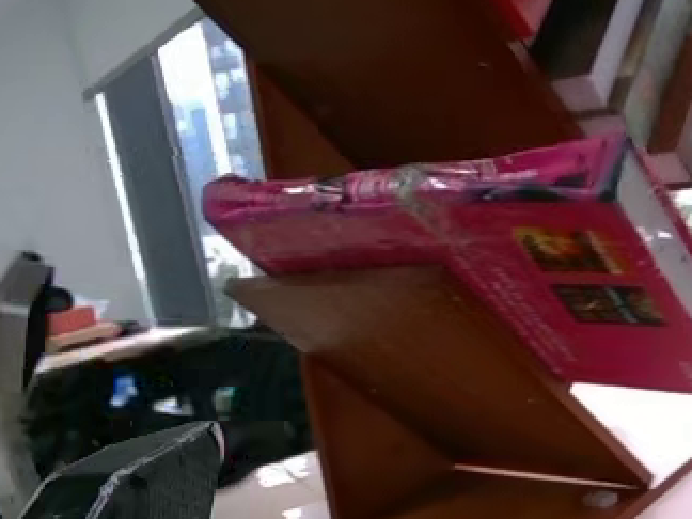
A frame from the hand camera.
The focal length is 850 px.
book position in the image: 498,246
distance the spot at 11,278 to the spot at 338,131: 23.2 centimeters
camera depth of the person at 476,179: no person visible
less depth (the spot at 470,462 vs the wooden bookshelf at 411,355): the wooden bookshelf at 411,355
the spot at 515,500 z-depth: 52.6 centimeters
